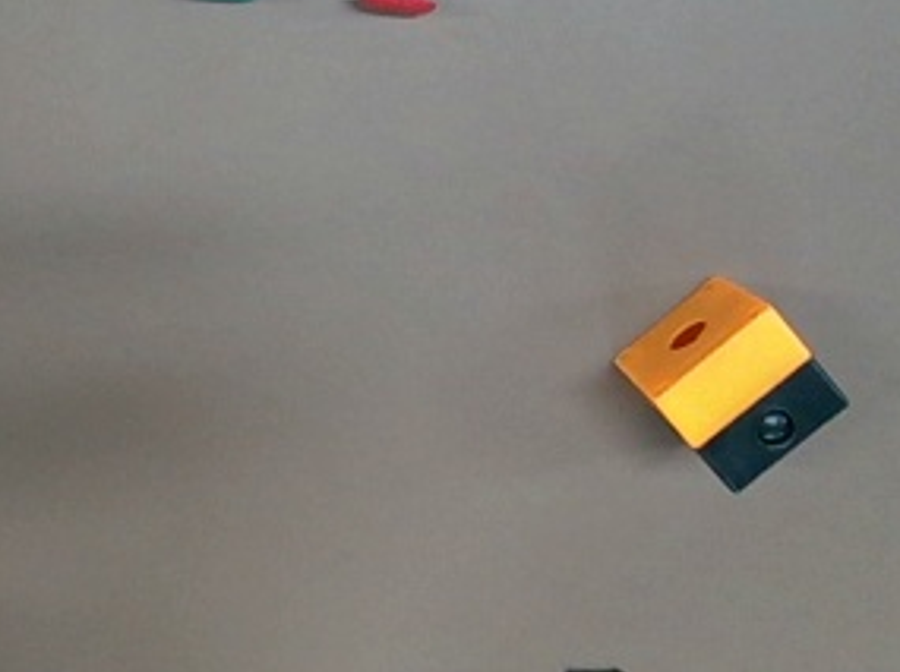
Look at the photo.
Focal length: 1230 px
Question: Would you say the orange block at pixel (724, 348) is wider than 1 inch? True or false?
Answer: True

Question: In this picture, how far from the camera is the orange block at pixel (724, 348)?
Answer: 57.6 centimeters

